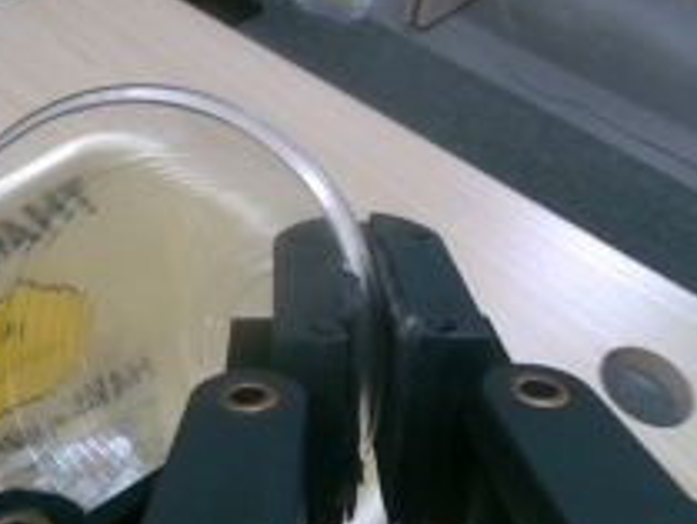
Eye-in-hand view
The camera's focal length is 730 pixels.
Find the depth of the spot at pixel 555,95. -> approximately 1710 mm
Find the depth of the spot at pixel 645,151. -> approximately 1624 mm
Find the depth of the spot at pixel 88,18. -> approximately 548 mm
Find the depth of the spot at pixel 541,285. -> approximately 442 mm
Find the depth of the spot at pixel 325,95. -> approximately 531 mm
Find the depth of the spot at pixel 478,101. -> approximately 1644 mm
